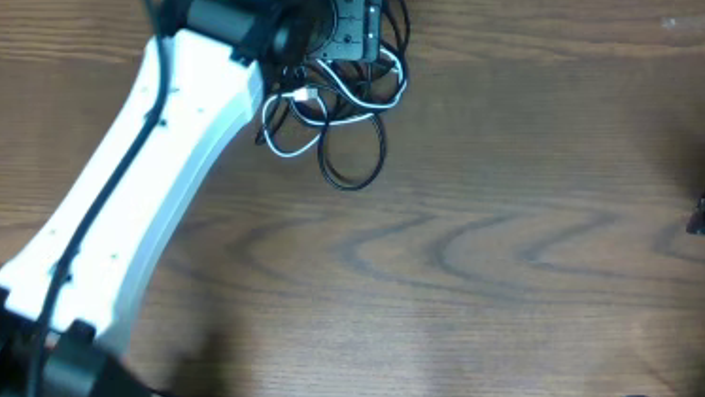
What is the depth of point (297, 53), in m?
0.55
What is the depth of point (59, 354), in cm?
40.2
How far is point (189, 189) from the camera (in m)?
0.49
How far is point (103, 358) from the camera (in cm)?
40.2
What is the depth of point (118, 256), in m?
0.43
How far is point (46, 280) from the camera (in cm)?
42.2
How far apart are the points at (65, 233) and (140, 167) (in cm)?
5.0
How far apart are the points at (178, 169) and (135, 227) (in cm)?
4.0
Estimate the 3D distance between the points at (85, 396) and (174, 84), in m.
0.17
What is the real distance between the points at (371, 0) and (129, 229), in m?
0.33
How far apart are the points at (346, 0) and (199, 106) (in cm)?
23.5
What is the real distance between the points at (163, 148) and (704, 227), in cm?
47.2
